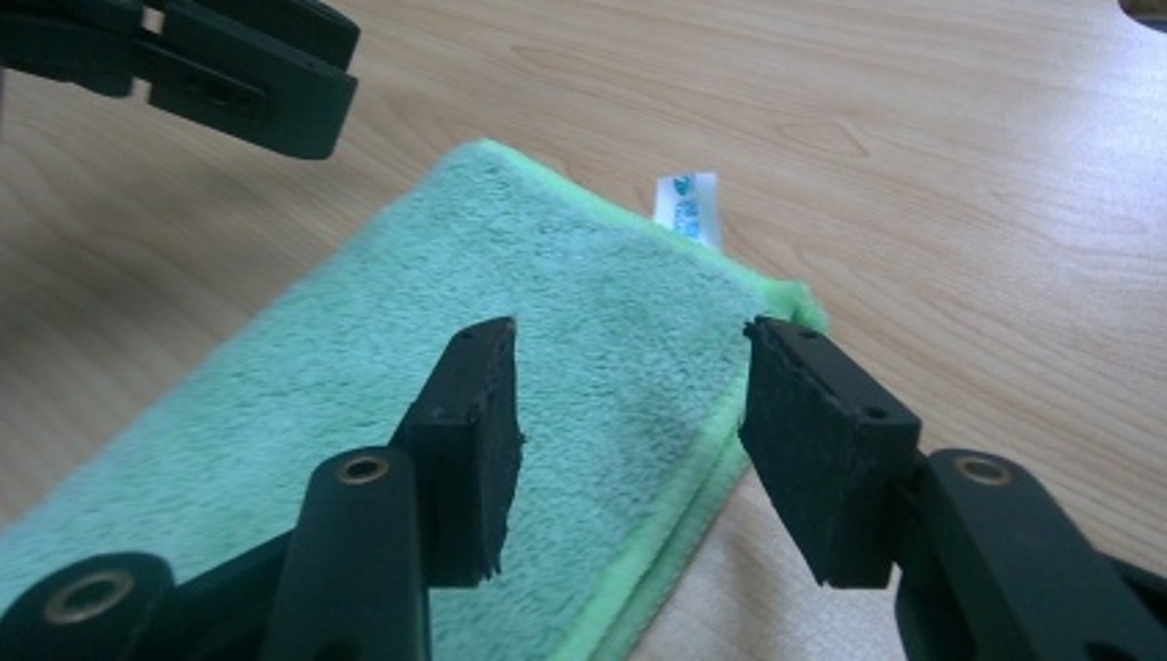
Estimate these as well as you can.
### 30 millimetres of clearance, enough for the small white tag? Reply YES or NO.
YES

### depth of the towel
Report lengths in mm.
Roughly 171 millimetres from the viewpoint.

